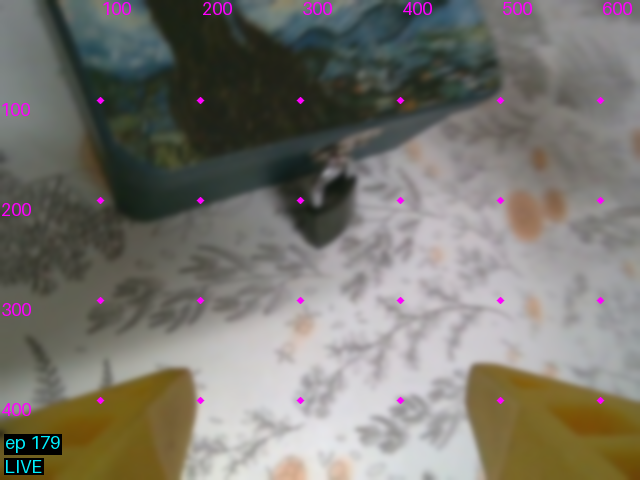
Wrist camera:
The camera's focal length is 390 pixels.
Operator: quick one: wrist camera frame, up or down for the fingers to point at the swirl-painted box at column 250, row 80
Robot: Up
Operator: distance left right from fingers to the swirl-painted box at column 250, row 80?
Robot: 0.025 metres left
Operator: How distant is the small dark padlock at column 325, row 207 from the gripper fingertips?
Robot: 0.097 metres
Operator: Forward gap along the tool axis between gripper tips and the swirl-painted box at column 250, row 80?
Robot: 0.060 metres
